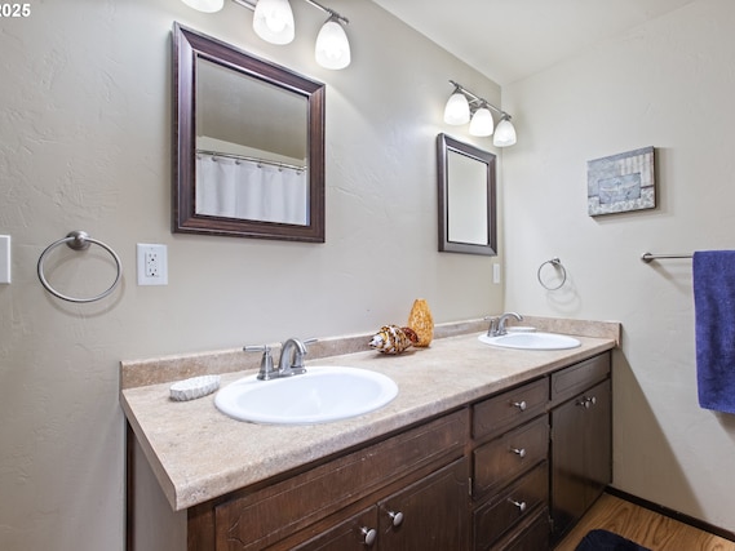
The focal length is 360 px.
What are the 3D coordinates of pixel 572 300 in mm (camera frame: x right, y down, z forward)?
(1079, 128, 1847)

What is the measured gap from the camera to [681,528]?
1.47 m

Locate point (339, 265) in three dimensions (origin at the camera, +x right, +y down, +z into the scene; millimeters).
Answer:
(-106, -40, 1400)

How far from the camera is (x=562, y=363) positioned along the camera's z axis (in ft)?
4.23

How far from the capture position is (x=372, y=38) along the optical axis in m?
1.53

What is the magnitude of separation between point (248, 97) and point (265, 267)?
0.55 meters

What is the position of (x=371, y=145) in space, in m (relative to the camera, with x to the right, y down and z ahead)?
(0.02, -0.54, 1.51)

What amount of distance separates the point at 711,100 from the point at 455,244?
1.19 meters

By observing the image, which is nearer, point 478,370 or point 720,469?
point 478,370

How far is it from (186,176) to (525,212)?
1.74 metres

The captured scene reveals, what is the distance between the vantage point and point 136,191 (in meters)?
1.01

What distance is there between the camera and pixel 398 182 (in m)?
1.61

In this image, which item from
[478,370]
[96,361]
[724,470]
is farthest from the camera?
[724,470]

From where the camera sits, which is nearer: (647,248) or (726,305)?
(726,305)

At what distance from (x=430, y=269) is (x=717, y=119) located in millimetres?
1318

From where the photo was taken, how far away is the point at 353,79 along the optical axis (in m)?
1.45

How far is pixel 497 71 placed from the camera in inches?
79.1

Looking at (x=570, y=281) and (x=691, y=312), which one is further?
(x=570, y=281)

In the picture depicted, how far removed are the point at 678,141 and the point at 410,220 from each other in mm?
1211

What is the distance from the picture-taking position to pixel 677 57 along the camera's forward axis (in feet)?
4.97

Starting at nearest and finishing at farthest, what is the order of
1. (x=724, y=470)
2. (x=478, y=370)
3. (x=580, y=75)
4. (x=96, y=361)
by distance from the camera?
1. (x=96, y=361)
2. (x=478, y=370)
3. (x=724, y=470)
4. (x=580, y=75)

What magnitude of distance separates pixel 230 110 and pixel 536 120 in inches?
65.2

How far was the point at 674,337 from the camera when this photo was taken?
1521 millimetres
